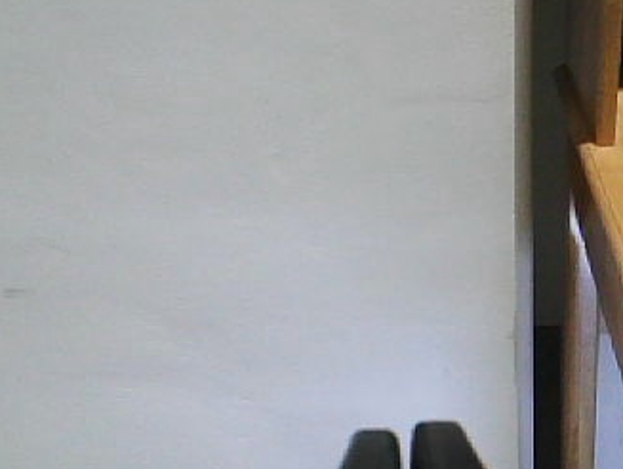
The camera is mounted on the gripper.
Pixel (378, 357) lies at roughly eighty-four centimetres from the camera.
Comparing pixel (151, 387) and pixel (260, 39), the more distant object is pixel (151, 387).
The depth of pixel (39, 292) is eighty-five centimetres.
